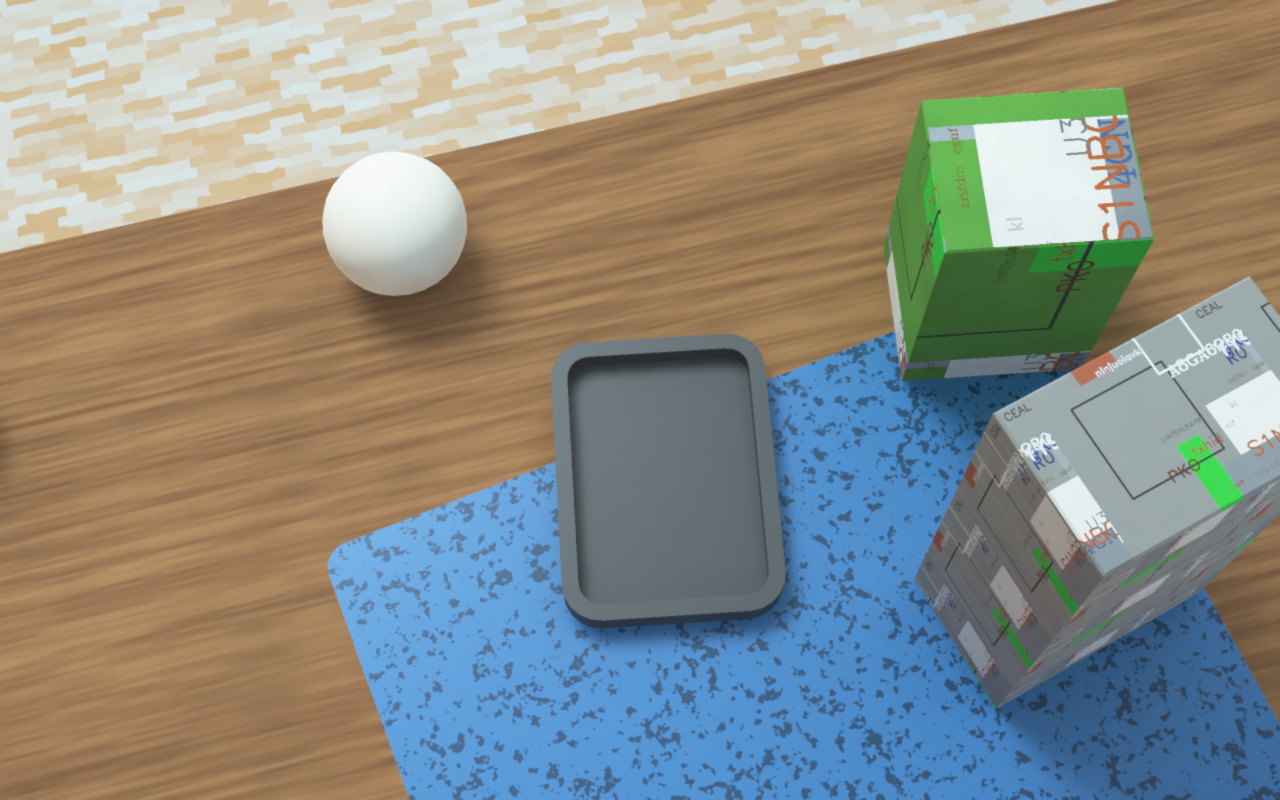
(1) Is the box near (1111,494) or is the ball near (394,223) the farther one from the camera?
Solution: The ball.
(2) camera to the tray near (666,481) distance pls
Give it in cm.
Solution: Approximately 69.0 cm.
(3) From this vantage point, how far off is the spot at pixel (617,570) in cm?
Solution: Approximately 67.6 cm.
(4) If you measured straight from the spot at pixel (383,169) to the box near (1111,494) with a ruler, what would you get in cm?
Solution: Approximately 31.4 cm.
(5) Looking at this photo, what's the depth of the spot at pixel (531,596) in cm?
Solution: Approximately 67.6 cm.
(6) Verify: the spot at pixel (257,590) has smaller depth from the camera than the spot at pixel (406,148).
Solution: Yes.
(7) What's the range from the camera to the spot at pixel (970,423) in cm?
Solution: Approximately 70.1 cm.
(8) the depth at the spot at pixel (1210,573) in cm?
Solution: Approximately 63.5 cm.
